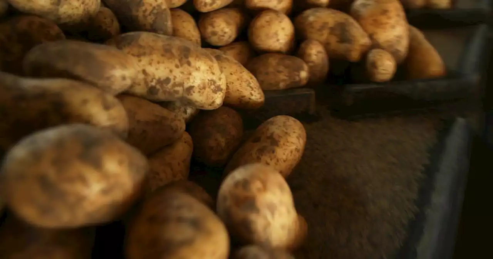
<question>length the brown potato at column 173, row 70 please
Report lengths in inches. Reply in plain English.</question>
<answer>End to end, the brown potato at column 173, row 70 spans about 5.5 inches.</answer>
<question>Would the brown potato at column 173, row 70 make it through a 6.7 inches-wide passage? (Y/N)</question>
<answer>Y.</answer>
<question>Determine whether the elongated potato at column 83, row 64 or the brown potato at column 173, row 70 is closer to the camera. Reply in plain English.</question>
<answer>Checking the elongated potato at column 83, row 64 against the brown potato at column 173, row 70, the one with less depth is the elongated potato.</answer>
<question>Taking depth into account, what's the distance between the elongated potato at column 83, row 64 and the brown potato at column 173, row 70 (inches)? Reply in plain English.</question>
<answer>From the elongated potato at column 83, row 64 to the brown potato at column 173, row 70 it is 5.1 inches.</answer>
